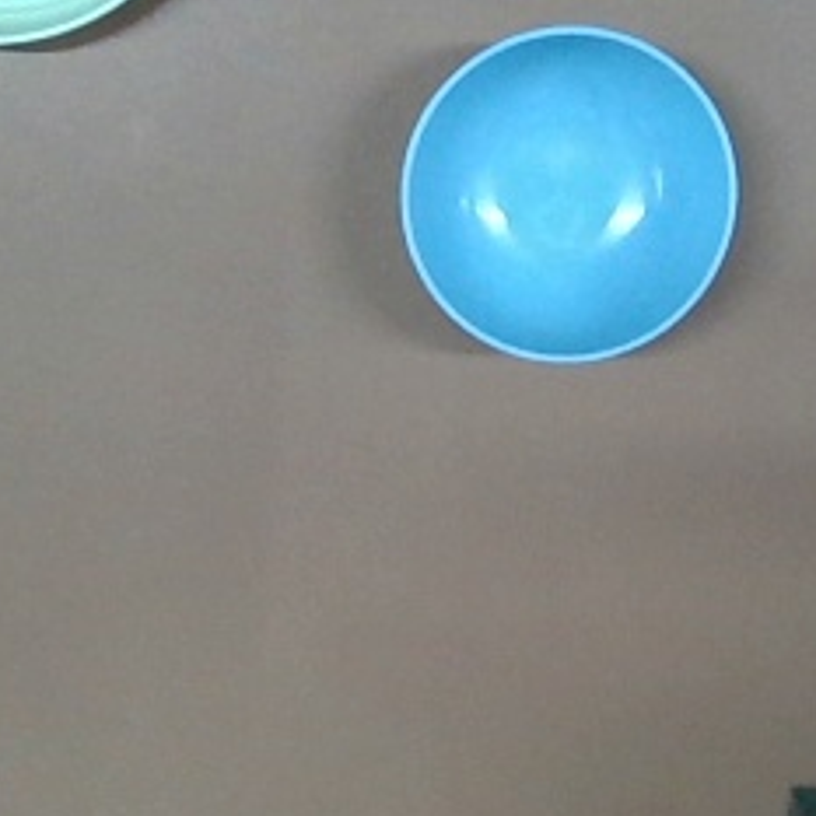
### Can you estimate how wide the blue bowl at pixel (569,176) actually is? (Unit: cm) Tell me briefly.
Somewhere near 13.7 centimeters.

